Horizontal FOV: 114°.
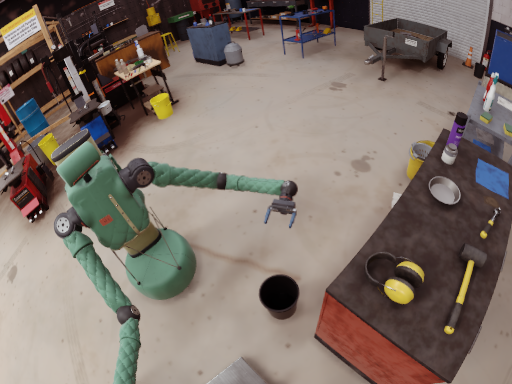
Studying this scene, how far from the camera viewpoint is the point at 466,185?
0.863 m

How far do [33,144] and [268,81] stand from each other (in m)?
4.366

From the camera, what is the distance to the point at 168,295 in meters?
1.590

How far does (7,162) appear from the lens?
2.520 metres

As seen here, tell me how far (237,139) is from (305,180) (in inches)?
38.93

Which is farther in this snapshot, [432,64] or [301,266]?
[432,64]

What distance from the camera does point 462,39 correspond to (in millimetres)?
3699

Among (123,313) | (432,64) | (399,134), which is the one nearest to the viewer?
(123,313)

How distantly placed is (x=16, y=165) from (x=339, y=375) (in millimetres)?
3960

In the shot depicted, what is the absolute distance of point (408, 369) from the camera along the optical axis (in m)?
0.586

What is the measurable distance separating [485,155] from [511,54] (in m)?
1.244

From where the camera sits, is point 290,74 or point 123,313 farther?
point 290,74

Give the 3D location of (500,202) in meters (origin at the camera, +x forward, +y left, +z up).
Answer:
(0.762, -1.072, -0.046)

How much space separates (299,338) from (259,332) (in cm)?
24.8

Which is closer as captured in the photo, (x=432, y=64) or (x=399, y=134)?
(x=399, y=134)

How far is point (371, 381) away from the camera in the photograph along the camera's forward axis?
1.023 m

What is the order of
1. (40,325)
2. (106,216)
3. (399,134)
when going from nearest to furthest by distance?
(106,216) → (40,325) → (399,134)

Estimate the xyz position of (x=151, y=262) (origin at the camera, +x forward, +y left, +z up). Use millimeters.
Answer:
(1623, 719, -485)

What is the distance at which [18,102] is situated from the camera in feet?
16.805

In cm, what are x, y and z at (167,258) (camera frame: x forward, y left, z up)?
(163.0, 60.0, -45.1)

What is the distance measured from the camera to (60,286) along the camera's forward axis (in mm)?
1798

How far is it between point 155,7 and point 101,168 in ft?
28.630

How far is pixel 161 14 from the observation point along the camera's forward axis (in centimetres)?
695.1
